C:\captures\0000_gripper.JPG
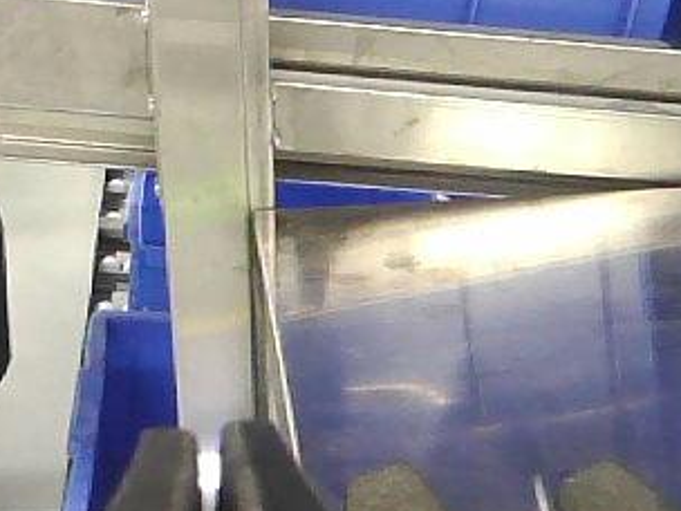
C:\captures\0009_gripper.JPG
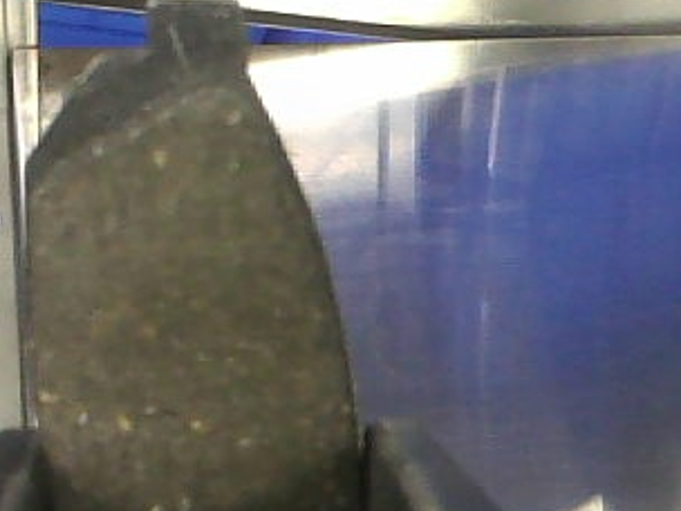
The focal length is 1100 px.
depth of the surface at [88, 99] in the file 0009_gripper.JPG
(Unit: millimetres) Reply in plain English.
The depth is 115 mm.
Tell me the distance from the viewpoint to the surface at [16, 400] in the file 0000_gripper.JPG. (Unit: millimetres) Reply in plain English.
The depth is 1853 mm.
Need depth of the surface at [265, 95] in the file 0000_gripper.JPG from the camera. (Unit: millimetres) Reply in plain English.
Estimated at 597 mm.
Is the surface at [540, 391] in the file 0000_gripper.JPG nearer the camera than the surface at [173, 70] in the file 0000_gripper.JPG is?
Yes
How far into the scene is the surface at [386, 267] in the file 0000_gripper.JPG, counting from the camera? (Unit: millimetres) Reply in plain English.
550 mm or so.
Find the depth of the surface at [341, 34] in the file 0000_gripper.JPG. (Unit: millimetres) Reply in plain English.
Depth: 643 mm.
